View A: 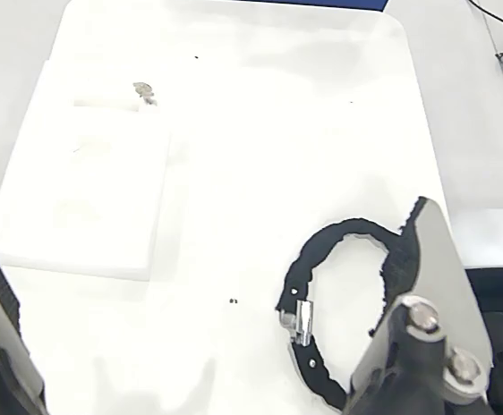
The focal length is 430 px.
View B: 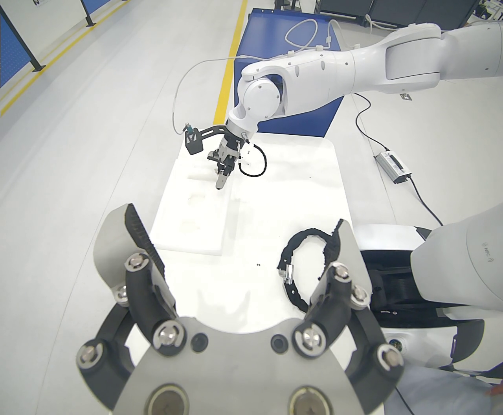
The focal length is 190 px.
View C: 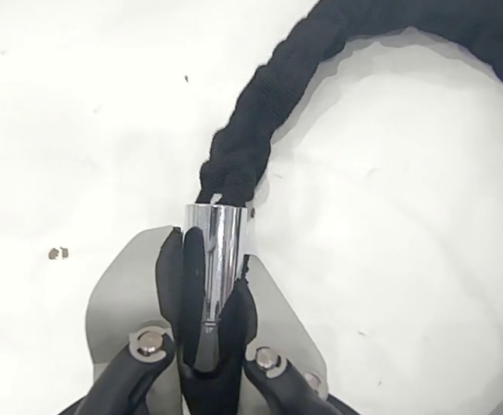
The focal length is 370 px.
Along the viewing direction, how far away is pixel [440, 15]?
18.2 centimeters.
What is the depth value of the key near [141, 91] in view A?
59.5 centimeters.
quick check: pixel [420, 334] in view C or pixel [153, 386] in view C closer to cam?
Pixel [153, 386] in view C.
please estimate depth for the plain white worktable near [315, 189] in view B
63.8 centimeters.
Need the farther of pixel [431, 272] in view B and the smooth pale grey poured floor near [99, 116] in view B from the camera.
The smooth pale grey poured floor near [99, 116] in view B.
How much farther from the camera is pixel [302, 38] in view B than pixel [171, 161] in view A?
16.0 centimeters.
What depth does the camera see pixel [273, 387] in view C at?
7.8 centimeters.
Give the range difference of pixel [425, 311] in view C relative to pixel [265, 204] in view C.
-2.2 centimeters.
